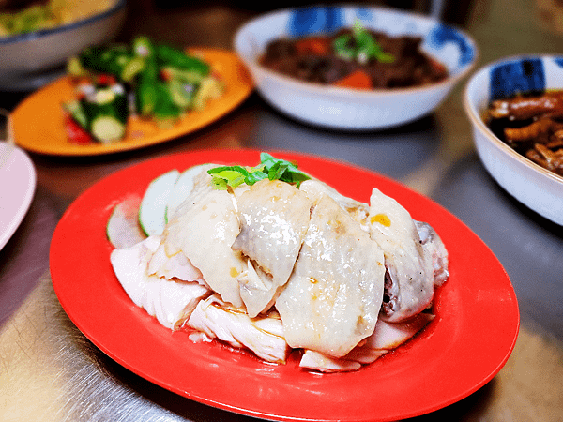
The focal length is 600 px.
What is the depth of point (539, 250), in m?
0.355
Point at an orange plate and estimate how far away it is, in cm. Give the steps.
Pixel: (141, 133)
Opposite edges: (15, 133), (251, 88)
Size in the image = √((251 - 15)² + (133 - 88)²) = 240 px
Real size ≈ 18.1 cm
Distance from the camera = focal length × real size / size in the image = 600 × 18.1 / 240 = 45.2 cm
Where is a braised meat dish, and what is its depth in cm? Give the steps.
Pixel: (356, 59)
Opposite edges: (264, 55), (446, 68)
Size in the image = √((446 - 264)² + (68 - 55)²) = 182 px
Real size ≈ 14.5 cm
Distance from the camera = focal length × real size / size in the image = 600 × 14.5 / 182 = 47.8 cm
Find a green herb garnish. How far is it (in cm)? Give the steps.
Pixel: (257, 173)
Opposite edges: (207, 173), (310, 176)
Size in the image = √((310 - 207)² + (176 - 173)²) = 103 px
Real size ≈ 5.1 cm
Distance from the camera = focal length × real size / size in the image = 600 × 5.1 / 103 = 29.7 cm
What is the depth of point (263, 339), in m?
0.276
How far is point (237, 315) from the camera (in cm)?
28.4
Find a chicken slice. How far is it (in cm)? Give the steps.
Pixel: (332, 285)
Opposite edges: (323, 353), (343, 212)
Size in the image = √((343 - 323)² + (353 - 212)²) = 142 px
Real size ≈ 6.5 cm
Distance from the camera = focal length × real size / size in the image = 600 × 6.5 / 142 = 27.5 cm
